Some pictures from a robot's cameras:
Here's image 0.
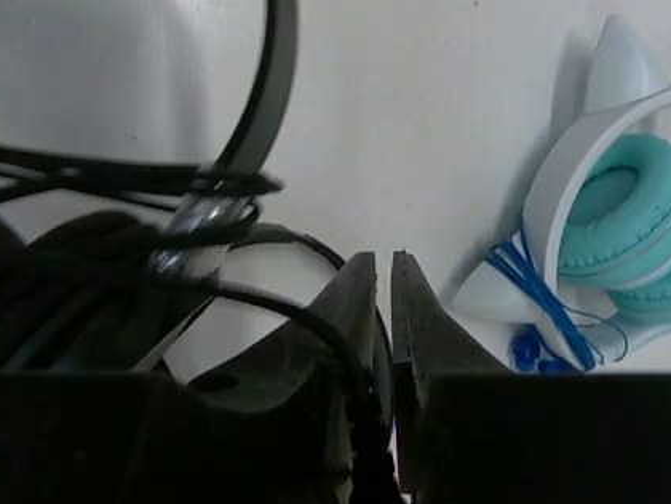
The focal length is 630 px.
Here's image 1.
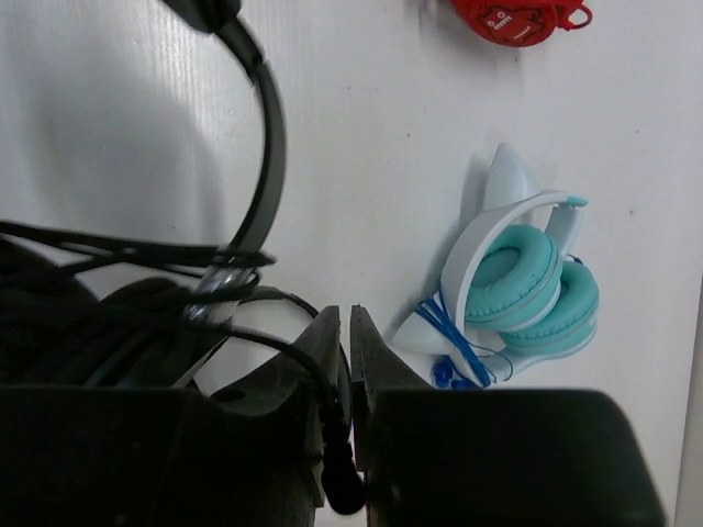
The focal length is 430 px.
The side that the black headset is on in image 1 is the left.
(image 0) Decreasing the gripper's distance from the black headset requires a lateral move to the left.
